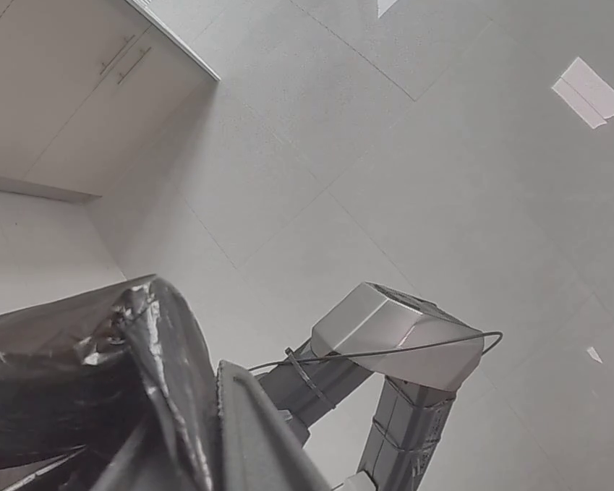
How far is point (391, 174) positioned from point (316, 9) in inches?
25.04

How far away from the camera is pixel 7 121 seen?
74.0 centimetres

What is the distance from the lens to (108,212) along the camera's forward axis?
1.357m

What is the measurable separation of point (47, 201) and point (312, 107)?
105.3 cm

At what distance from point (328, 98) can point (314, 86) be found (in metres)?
0.067

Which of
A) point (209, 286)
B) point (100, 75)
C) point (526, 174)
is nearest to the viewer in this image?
point (100, 75)

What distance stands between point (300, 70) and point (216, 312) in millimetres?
876

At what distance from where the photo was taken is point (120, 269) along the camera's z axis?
1345 mm

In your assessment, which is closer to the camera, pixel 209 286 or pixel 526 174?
pixel 526 174

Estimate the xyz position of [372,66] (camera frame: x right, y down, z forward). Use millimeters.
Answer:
(234, -564, 1139)

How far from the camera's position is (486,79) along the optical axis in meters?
1.071

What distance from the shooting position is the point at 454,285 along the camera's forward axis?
111.3 centimetres

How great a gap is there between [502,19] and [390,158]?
60.0 cm

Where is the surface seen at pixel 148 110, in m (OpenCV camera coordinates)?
(-0.530, -0.455, 1.135)

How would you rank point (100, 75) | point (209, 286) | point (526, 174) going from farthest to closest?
point (209, 286) → point (526, 174) → point (100, 75)

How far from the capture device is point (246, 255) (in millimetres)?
1238

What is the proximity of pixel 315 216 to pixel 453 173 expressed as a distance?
43.6 centimetres

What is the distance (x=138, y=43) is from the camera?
866 millimetres

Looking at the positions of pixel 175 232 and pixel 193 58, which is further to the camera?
pixel 175 232

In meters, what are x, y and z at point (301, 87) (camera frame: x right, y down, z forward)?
(-0.001, -0.523, 1.187)

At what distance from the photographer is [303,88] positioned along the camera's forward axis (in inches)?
46.70

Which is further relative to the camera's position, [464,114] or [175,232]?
[175,232]

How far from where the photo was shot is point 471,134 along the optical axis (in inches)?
42.85
